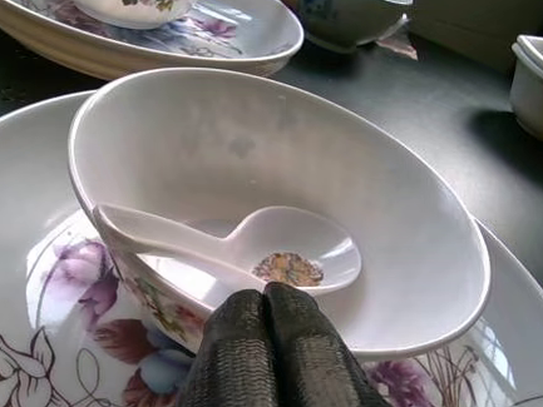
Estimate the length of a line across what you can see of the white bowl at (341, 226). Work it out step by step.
True span ≈ 13.1 cm
Edges: (91, 97), (484, 300)
Apparent span = √((484 − 91)² + (300 − 97)²) = 442 px
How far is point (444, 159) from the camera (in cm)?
36.1
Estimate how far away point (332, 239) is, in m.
0.202
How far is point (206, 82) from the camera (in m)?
0.189
